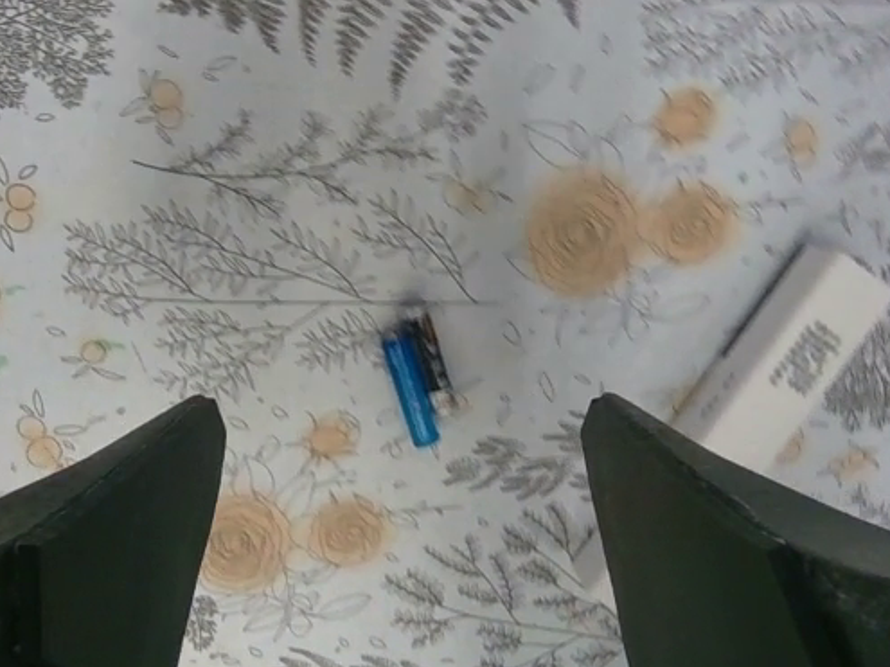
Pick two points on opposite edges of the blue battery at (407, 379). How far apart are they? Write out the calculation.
Real size ≈ 4.4 cm
Edge pixels: (395, 329), (425, 446)
Size in the image = √((425 − 395)² + (446 − 329)²) = 121 px
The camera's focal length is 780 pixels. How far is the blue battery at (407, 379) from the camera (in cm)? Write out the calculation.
Depth = focal length × real size ÷ size in the image = 780 × 4.4 ÷ 121 = 28.4 cm
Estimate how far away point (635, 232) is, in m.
0.286
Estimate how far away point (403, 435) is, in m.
0.292
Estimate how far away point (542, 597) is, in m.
0.309
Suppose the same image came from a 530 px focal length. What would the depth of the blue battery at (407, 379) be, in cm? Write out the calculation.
Depth = focal length × real size ÷ size in the image = 530 × 4.4 ÷ 121 = 19.3 cm
